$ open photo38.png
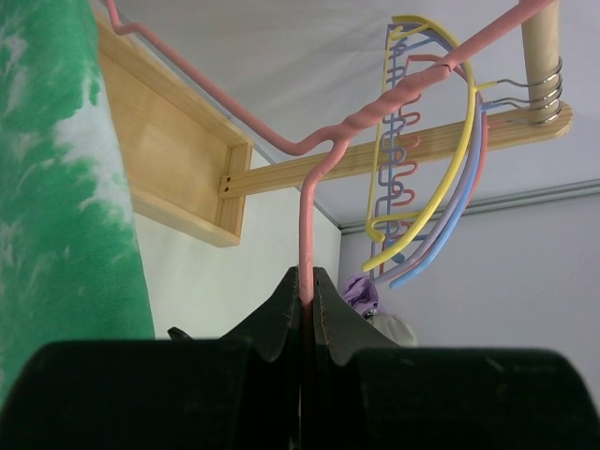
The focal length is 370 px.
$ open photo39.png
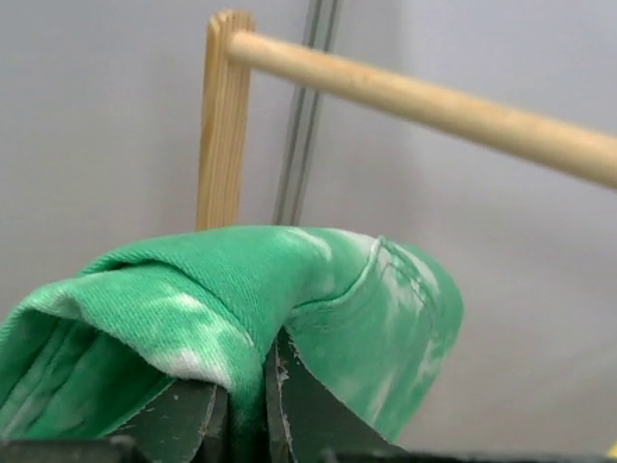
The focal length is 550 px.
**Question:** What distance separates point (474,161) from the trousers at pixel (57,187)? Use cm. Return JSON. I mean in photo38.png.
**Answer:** {"result_cm": 38.3}

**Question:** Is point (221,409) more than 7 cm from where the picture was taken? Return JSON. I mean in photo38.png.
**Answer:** {"result": false}

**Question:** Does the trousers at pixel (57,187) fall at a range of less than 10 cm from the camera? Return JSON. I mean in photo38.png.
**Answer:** {"result": false}

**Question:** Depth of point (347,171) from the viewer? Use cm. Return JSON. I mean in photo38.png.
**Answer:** {"result_cm": 58.2}

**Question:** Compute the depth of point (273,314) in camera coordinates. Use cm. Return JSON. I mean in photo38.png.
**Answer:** {"result_cm": 9.1}

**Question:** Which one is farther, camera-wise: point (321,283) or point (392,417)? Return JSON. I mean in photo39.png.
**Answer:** {"result": "point (392,417)"}

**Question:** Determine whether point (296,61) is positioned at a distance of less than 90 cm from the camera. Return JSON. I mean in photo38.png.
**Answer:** {"result": true}

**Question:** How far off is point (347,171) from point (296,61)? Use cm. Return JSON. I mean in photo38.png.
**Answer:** {"result_cm": 25.7}

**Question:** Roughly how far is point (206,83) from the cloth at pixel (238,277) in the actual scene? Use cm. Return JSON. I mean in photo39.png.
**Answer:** {"result_cm": 41.9}

